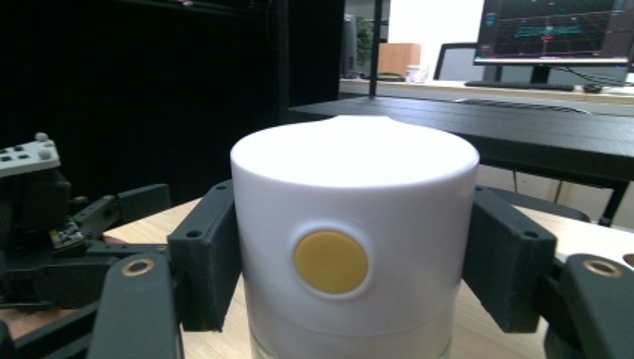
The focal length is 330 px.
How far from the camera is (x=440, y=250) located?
0.222 feet

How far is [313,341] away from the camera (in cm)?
7.0

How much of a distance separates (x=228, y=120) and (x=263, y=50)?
0.41 metres

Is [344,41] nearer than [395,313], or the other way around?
[395,313]

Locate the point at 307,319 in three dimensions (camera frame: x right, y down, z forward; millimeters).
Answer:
(-2, 30, 69)

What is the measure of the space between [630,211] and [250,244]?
158.9 cm

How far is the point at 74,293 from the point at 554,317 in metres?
0.27

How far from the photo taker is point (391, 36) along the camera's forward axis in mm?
3581

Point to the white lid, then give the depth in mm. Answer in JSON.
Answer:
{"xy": [355, 225], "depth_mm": 60}

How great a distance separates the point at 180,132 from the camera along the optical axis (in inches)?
53.26

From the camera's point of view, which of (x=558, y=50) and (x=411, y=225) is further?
(x=558, y=50)

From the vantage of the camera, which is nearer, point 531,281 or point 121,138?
point 531,281

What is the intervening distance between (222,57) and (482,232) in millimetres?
1549

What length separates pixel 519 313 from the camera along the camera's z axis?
2.79 inches

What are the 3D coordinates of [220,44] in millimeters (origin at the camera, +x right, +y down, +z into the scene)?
(-420, -594, 1426)

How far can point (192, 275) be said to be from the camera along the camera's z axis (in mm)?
71

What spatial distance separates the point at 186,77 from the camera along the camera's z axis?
1.33 m

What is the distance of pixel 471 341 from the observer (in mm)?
256
